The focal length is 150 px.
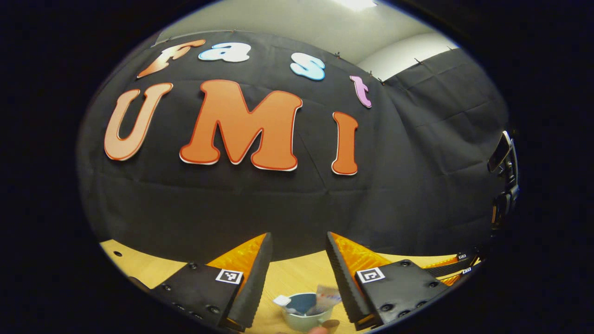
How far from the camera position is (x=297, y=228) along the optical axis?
492 millimetres

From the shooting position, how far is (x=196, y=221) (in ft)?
1.06

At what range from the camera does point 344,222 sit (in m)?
0.63

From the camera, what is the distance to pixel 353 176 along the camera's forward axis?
2.161 ft

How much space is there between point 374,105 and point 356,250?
1.02 metres

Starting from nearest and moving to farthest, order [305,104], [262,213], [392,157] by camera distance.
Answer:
[262,213]
[305,104]
[392,157]

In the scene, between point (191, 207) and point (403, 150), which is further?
point (403, 150)

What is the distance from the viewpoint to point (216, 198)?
363 millimetres

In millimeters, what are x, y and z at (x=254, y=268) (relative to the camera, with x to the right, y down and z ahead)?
(-28, 73, 75)

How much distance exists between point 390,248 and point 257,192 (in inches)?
34.85

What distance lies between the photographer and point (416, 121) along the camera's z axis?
27.84 inches

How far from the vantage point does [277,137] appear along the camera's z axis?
0.48 meters

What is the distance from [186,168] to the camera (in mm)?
323

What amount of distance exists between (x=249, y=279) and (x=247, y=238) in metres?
0.39

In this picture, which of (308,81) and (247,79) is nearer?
(247,79)

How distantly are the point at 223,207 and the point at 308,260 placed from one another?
37.9 cm

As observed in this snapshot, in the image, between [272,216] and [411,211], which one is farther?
[411,211]

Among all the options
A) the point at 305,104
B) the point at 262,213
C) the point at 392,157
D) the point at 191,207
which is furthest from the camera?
the point at 392,157

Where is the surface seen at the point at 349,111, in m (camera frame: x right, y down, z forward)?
(0.276, -0.353, 0.685)

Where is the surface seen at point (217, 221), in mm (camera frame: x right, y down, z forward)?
(-224, 162, 357)

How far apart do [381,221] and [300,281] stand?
1.832 ft

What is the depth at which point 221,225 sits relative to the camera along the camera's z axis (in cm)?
36.0

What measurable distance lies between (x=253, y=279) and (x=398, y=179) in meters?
0.85
